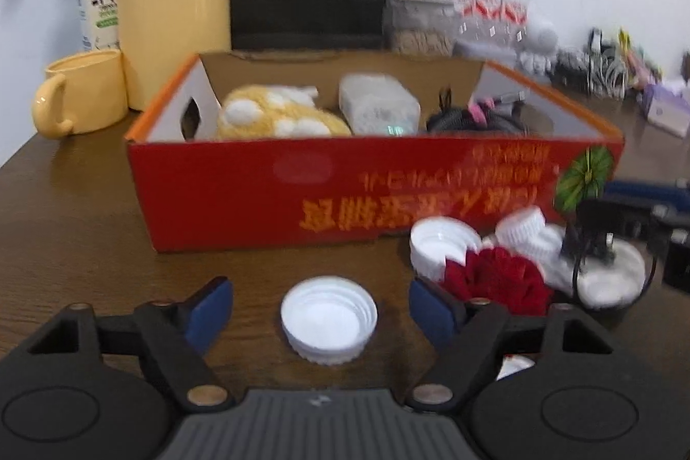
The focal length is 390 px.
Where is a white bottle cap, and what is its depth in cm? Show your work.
Pixel: (329, 326)
Opposite edges: (280, 321), (377, 321)
Size in the image = 377 − 280 = 97 px
Actual size ≈ 4.1 cm
Depth = focal length × actual size / size in the image = 390 × 4.1 / 97 = 16.5 cm
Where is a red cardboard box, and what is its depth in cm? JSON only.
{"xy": [247, 195], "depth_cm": 19.3}
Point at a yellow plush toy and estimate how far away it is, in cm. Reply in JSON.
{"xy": [272, 115], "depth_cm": 25.3}
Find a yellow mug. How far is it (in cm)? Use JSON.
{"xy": [82, 94], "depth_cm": 34.3}
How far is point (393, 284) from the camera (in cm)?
19.7
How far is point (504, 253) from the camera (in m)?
0.15
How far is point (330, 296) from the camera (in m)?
0.17
